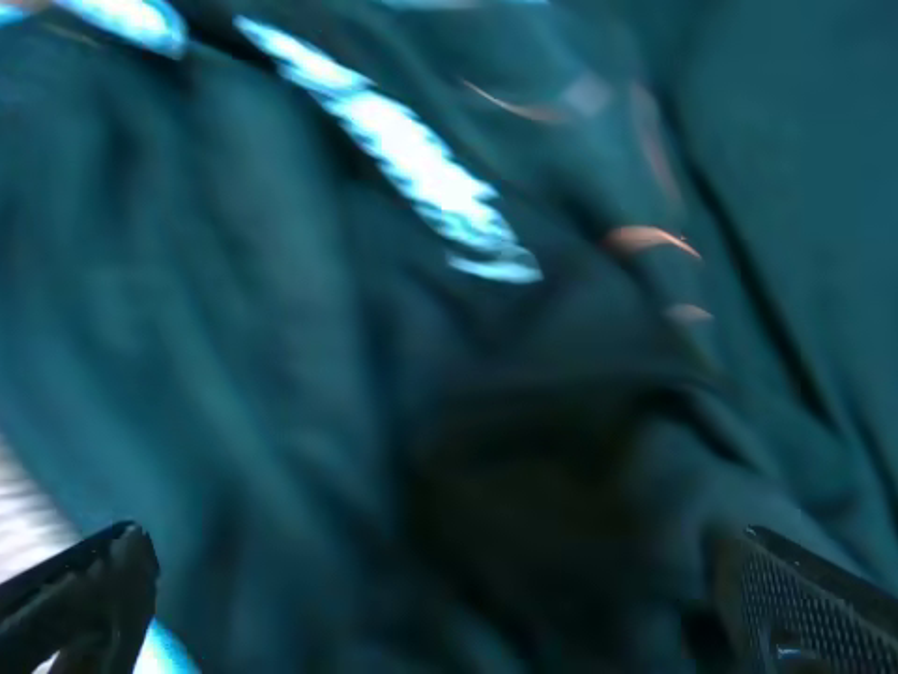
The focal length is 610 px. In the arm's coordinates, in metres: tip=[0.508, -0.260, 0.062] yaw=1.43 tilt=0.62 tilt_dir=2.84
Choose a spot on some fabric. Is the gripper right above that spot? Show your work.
Fabric: at (455, 315)
Where the gripper would land: (410, 519)
Gap right in the image: about 0.010 m
Gap up in the image: about 0.050 m
Image right, in the arm's axes = (cos(yaw), sin(yaw)) = (cos(1.43), sin(1.43)) = (0.140, 0.990)
Image up, in the arm's axes = (-sin(yaw), cos(yaw)) = (-0.990, 0.140)
Move = gap right * image right + gap up * image up = 0.010 * (0.140, 0.990) + 0.050 * (-0.990, 0.140) = (-0.048, 0.017) m
Target = tip + move = (0.508, -0.260) + (-0.048, 0.017) = (0.460, -0.243) m
Length of the move = sqrt((-0.048)^2 + 0.017^2) = 0.051 m
Lined up (within 0.02 m)? 0.051 >= 0.02, so no
